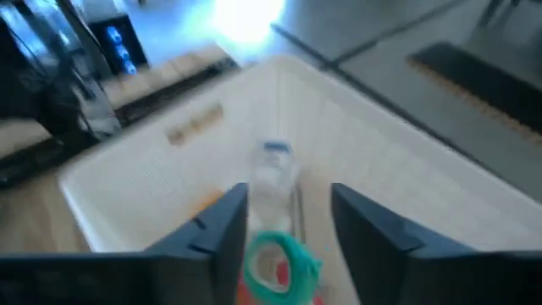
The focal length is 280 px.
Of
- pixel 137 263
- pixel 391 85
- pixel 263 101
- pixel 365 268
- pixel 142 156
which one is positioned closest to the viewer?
pixel 137 263

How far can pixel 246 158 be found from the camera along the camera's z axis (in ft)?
1.411

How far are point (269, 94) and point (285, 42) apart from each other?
2.004 metres

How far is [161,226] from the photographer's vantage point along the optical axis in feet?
1.328

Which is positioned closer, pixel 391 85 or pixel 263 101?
pixel 263 101

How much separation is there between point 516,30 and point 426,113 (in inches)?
53.97

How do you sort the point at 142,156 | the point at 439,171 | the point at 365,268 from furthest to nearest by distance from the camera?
the point at 142,156
the point at 439,171
the point at 365,268

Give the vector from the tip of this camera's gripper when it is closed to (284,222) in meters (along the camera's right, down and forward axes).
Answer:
(0.011, 0.094, 0.332)

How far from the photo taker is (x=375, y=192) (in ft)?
1.121

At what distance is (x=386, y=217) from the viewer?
0.075m

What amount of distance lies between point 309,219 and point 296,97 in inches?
7.53

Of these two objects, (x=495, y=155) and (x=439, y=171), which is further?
(x=495, y=155)

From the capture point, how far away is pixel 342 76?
1953 mm

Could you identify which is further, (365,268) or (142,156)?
(142,156)

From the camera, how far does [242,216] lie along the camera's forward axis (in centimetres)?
8.8

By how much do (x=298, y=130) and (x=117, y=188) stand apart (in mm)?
248

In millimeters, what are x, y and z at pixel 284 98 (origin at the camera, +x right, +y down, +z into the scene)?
(19, -76, 394)

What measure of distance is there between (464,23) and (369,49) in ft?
3.140

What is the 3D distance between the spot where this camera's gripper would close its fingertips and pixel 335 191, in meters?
0.017

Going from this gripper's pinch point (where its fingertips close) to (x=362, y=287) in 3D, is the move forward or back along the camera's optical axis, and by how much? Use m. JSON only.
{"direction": "back", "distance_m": 0.030}

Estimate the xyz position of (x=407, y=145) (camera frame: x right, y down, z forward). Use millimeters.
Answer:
(138, -7, 276)

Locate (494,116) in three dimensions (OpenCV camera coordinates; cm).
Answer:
(139.4, -22.0, 169.5)

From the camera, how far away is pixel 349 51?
6.994 ft

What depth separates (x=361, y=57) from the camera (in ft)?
6.885

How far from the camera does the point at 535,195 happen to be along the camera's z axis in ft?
4.524

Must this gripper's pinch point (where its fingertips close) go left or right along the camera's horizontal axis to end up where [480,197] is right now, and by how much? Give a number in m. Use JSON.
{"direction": "right", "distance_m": 0.174}

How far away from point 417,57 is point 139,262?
2447mm
